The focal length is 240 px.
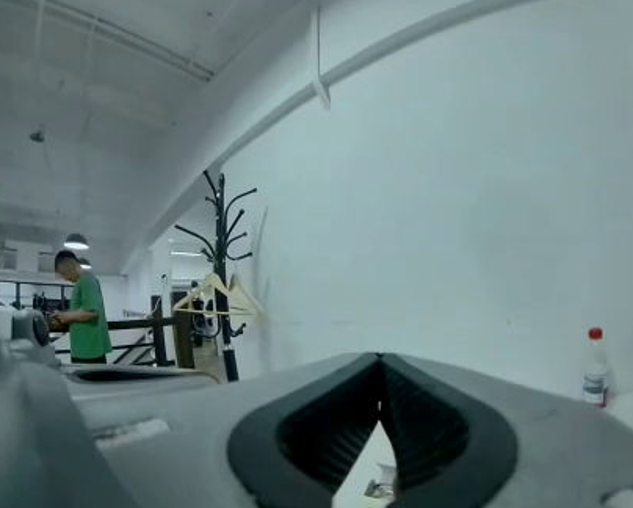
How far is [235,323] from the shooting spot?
1.458m

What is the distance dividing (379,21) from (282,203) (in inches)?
40.38

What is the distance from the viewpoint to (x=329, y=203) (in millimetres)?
986

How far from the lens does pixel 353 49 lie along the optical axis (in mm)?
888

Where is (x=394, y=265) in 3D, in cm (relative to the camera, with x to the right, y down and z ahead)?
(25.6, 4.2, 76.2)

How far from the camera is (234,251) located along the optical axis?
1546 millimetres

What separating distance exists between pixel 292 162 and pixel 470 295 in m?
1.030

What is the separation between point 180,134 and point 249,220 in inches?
94.50

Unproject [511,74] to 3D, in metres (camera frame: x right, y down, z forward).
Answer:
(0.604, -0.595, 0.469)

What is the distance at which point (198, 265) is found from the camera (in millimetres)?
5005

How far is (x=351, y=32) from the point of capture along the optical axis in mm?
910

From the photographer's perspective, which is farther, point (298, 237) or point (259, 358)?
point (259, 358)

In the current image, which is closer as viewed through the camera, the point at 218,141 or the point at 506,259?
the point at 506,259

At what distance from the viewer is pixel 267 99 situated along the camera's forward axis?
4.458ft

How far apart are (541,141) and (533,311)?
1.618 feet

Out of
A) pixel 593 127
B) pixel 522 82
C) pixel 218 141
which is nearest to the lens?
pixel 593 127

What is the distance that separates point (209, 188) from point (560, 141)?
257.9 centimetres

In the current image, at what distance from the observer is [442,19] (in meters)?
0.605

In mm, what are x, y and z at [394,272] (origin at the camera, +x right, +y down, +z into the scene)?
(255, 64, 761)

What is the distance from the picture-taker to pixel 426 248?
2.238 ft

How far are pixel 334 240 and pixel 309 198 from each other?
257 millimetres

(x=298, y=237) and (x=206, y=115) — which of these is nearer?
(x=298, y=237)

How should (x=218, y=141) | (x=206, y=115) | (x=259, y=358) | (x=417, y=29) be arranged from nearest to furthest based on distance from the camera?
(x=417, y=29) → (x=259, y=358) → (x=218, y=141) → (x=206, y=115)
